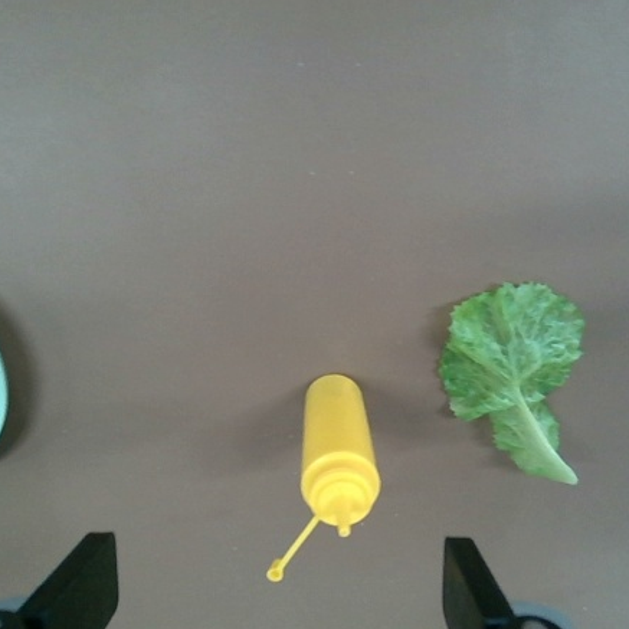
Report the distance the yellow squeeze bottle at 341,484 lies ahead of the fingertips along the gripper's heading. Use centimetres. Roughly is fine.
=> around 16 cm
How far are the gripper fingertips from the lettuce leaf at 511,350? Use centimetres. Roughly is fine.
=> around 32 cm
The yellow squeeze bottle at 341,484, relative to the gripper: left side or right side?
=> right
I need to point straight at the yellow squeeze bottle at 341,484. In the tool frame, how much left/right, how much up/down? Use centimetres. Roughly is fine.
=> right by 2 cm, down by 4 cm
